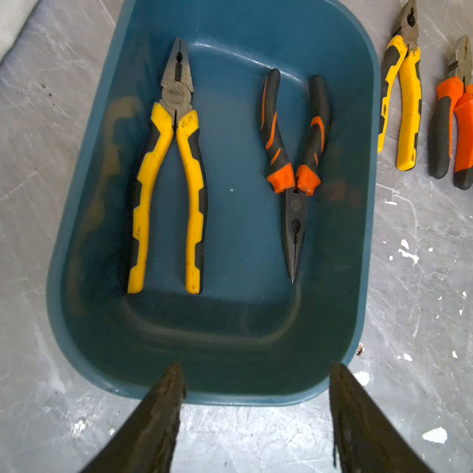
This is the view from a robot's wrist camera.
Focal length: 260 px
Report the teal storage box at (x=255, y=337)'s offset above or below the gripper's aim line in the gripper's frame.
Down: 7 centimetres.
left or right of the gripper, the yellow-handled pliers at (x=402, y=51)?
Right.
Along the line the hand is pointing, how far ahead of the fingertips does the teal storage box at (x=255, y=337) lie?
Roughly 8 centimetres.
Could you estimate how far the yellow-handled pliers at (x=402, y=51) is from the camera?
Roughly 26 centimetres.
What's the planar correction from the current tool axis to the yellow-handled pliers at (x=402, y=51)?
Right: 15 centimetres / up: 12 centimetres.
